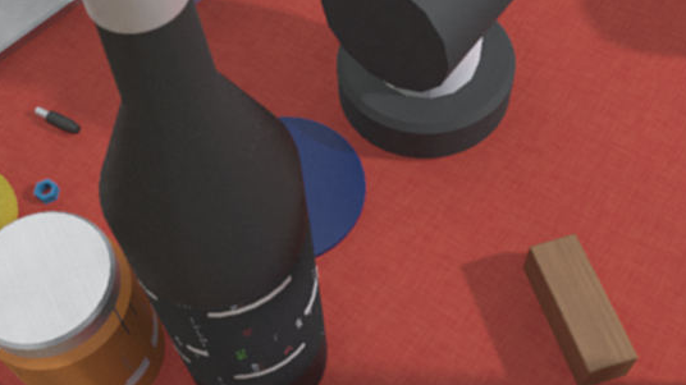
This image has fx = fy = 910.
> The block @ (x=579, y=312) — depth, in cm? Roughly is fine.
47 centimetres
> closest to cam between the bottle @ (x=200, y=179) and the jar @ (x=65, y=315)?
The bottle
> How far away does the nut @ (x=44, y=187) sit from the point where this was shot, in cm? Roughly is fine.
55 centimetres
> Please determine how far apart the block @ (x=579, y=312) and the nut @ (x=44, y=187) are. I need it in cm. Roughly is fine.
32 centimetres
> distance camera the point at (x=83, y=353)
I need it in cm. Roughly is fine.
41 centimetres
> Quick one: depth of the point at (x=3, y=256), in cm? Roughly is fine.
41 centimetres
